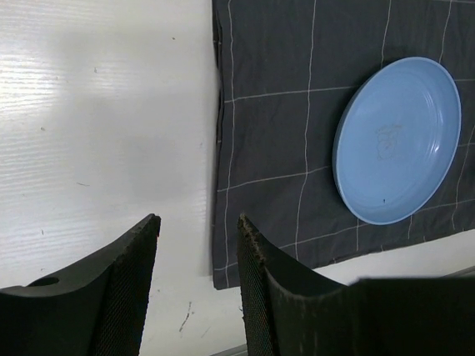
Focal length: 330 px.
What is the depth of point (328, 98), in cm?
35.6
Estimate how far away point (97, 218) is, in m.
0.307
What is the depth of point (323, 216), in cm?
40.1
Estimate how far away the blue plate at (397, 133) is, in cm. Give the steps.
Actual size ≈ 19.6 cm
Edge pixels: (364, 220), (428, 59)
Size in the image = sqrt((428 - 364)^2 + (220 - 59)^2) = 173 px
Depth = focal length * actual size / size in the image = 330 * 19.6 / 173 = 37.4 cm
